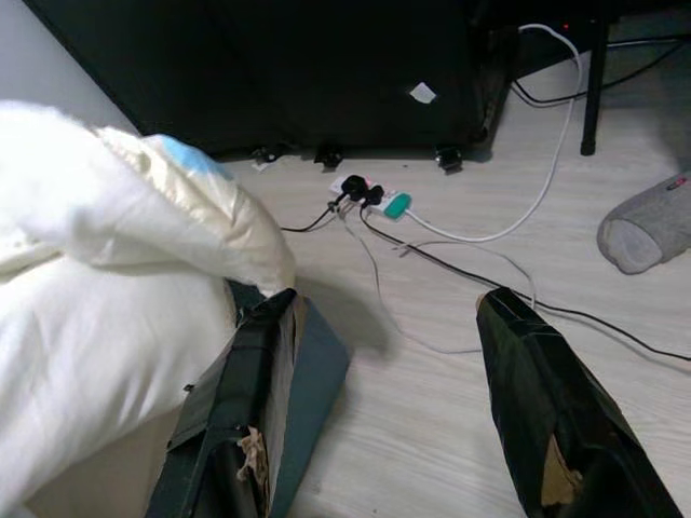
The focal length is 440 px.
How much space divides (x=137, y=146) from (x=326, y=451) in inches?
19.22

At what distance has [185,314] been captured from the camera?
1.133 feet

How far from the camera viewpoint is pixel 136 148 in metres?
0.296

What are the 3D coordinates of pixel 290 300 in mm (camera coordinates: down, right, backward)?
(12, -15, -114)

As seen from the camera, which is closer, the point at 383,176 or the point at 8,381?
the point at 8,381

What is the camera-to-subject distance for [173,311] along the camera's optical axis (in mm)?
340

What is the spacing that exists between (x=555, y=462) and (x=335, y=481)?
1.931ft

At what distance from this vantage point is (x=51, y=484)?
0.293 m

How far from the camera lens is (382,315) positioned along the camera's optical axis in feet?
2.390

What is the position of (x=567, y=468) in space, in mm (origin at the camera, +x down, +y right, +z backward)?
(32, 33, -64)

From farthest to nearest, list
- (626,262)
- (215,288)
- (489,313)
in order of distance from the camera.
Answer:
(626,262) > (215,288) > (489,313)

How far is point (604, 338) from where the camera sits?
1.930 ft

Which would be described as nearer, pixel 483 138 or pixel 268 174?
pixel 483 138

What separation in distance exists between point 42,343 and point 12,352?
0.016 m

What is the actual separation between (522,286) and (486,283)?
5.3cm

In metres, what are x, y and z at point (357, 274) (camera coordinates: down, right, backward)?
(0.040, 0.020, -0.802)

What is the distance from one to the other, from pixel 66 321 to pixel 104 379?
4.8cm

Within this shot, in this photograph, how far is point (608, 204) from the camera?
0.707 m

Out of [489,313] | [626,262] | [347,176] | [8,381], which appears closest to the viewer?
[489,313]

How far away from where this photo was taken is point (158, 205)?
11.23 inches

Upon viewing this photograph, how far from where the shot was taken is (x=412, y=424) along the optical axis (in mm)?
601

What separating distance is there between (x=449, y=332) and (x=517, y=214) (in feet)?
0.822
